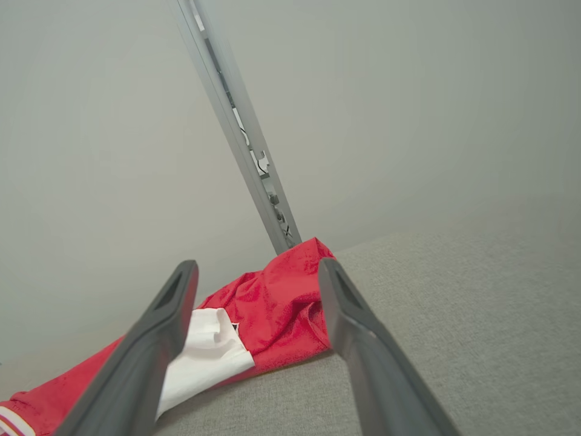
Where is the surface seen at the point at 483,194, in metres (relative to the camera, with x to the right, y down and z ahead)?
(0.417, -0.049, 0.701)

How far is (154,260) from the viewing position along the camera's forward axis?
69.9 cm

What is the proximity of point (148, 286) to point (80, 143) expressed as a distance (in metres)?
0.368

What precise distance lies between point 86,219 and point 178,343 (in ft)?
2.409

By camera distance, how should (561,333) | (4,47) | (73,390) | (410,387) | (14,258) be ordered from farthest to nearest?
(14,258) > (4,47) > (73,390) > (561,333) > (410,387)

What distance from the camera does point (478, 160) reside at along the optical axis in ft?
2.223

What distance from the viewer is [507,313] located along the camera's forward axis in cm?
24.4

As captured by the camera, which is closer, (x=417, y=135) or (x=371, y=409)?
(x=371, y=409)

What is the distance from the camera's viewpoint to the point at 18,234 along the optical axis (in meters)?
0.643

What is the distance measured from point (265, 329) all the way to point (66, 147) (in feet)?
2.049

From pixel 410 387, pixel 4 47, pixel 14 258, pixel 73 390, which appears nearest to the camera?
pixel 410 387

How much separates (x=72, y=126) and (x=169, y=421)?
642 mm

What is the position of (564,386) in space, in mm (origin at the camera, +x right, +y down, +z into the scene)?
(164, 101, 182)

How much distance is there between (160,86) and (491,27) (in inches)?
25.13

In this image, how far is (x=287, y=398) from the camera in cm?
22.4

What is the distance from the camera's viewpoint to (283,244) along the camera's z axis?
0.722 metres

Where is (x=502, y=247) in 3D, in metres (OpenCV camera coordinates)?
(0.215, 0.031, 0.326)

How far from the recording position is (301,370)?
24.6cm

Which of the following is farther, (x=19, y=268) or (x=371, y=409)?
(x=19, y=268)

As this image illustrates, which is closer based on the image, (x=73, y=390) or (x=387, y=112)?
(x=73, y=390)

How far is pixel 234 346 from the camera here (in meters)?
0.264

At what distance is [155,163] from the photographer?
0.640 metres

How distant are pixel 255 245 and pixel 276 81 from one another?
35.7cm
